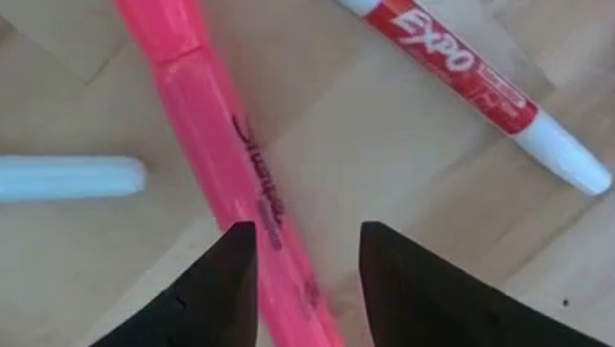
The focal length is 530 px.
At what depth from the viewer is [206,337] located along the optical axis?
2.43 inches

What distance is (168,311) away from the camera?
68mm

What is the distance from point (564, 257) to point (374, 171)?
2.50 inches

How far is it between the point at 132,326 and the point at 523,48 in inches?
4.53

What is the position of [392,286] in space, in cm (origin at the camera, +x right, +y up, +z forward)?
(1.3, -1.8, 8.7)

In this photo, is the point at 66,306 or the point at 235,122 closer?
the point at 235,122

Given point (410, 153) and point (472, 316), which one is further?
point (410, 153)

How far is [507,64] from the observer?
13.7 cm

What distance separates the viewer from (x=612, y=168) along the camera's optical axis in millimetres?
152

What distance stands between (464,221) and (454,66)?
0.047 meters

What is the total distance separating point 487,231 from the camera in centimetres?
15.5

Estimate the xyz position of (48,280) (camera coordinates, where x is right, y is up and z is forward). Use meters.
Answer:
(-0.073, -0.030, 0.144)

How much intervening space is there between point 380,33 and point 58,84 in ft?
0.262

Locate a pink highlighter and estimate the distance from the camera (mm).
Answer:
(214, 178), 125 mm

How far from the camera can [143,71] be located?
126mm

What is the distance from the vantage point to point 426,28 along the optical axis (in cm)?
12.2

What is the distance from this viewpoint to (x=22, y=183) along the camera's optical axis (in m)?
0.126

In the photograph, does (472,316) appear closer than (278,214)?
Yes
